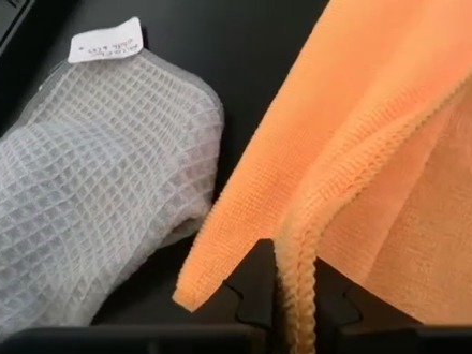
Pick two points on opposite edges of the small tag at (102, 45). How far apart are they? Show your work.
Physical span ≈ 5.1 cm
Edge pixels: (68, 56), (140, 34)
Span in the image = sqrt((140 - 68)^2 + (56 - 34)^2) = 75 px
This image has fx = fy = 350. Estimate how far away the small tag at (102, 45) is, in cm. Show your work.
Distance = focal length * physical span / span in the image = 350 * 5.1 / 75 = 23.8 cm
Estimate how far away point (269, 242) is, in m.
0.10
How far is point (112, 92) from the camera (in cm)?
22.4
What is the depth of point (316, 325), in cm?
7.0
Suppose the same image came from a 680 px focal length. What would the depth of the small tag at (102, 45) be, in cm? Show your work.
Distance = focal length * physical span / span in the image = 680 * 5.1 / 75 = 46.2 cm
